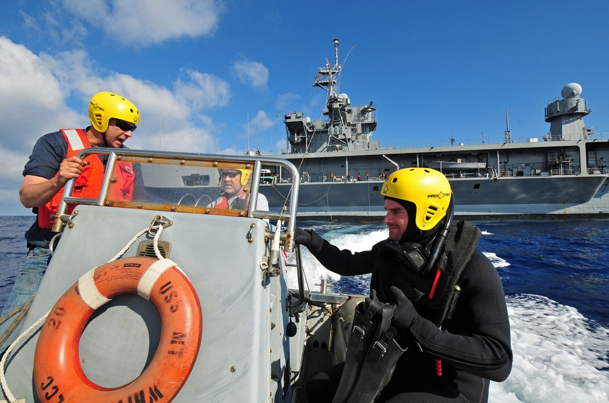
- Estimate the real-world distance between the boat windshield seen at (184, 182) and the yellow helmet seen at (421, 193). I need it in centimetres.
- 99.8 cm
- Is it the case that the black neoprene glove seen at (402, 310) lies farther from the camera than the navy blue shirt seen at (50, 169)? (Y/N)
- N
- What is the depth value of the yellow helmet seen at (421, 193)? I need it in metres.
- 1.528 m
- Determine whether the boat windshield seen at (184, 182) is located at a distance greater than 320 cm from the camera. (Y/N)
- N
